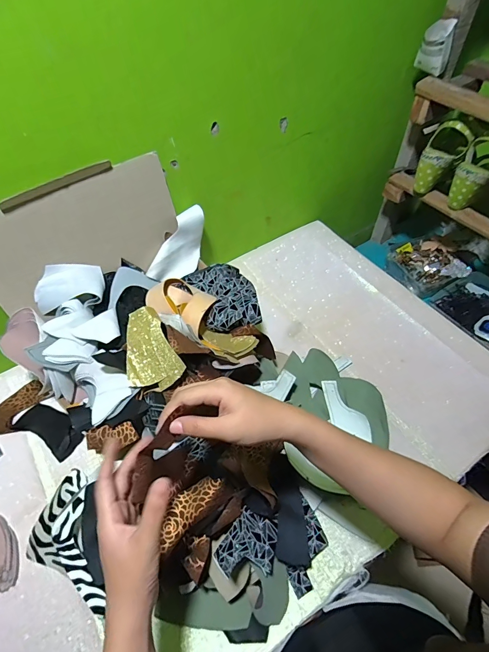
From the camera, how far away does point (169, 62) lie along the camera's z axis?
48.6 centimetres

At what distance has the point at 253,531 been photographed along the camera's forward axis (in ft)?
1.453

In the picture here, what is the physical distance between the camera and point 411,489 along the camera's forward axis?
0.331 metres

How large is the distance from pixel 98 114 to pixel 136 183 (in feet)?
0.344

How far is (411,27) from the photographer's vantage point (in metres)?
0.654

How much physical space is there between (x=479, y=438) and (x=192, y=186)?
2.140 ft

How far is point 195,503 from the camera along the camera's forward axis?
0.446m

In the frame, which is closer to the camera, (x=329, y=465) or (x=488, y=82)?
(x=329, y=465)

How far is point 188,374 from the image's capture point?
0.504 metres

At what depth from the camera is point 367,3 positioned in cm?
59.1

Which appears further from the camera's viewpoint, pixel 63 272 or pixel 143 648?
pixel 63 272

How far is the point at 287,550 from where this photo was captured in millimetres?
456

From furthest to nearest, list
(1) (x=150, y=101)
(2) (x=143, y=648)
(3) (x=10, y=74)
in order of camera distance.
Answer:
(1) (x=150, y=101)
(3) (x=10, y=74)
(2) (x=143, y=648)

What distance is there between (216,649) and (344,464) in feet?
1.020

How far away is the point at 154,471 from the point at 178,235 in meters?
0.424

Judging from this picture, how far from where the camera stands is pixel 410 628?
1.296 ft

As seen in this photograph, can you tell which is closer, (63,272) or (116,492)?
(116,492)

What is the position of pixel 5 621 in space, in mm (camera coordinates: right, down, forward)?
(-303, 376, 450)

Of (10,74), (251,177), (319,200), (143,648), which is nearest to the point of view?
(143,648)

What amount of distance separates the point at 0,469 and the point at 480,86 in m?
1.204

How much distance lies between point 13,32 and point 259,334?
1.528 feet

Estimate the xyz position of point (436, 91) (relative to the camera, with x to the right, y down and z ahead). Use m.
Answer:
(0.369, -0.451, 0.680)

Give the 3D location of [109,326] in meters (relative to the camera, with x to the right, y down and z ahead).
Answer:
(-0.207, 0.001, 0.543)
